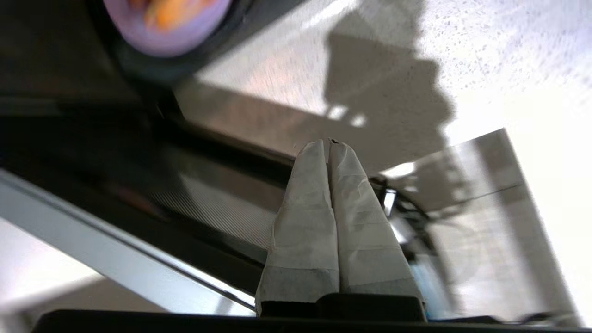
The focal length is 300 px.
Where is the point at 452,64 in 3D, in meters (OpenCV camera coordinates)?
(0.178, -0.120, 0.341)

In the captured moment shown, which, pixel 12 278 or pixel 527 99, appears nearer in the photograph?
pixel 527 99

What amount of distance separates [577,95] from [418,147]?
0.545ft

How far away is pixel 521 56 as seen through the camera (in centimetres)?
32.0

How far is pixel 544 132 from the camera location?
32.7 centimetres

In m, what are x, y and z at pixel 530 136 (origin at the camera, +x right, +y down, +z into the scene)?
(0.262, -0.036, 0.331)

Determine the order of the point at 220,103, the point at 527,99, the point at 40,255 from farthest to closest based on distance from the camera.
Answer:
the point at 40,255
the point at 220,103
the point at 527,99

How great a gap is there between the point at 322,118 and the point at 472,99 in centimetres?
17.9

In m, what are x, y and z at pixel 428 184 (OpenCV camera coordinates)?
(0.167, 0.021, 0.380)

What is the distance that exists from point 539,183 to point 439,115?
0.444 ft

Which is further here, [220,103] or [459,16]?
[220,103]

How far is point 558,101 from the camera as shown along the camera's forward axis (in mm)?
318

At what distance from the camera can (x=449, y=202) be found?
379mm

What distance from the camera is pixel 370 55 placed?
365mm

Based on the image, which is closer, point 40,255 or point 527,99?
point 527,99

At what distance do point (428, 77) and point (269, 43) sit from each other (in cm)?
20.8

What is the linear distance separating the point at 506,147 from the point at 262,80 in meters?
0.317

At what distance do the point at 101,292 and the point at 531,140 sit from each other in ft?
2.617

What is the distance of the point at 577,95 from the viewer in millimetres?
312

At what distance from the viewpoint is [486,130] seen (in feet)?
1.122

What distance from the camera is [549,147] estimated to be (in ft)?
1.075

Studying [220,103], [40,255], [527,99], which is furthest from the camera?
[40,255]

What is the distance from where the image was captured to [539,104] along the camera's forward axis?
12.72 inches
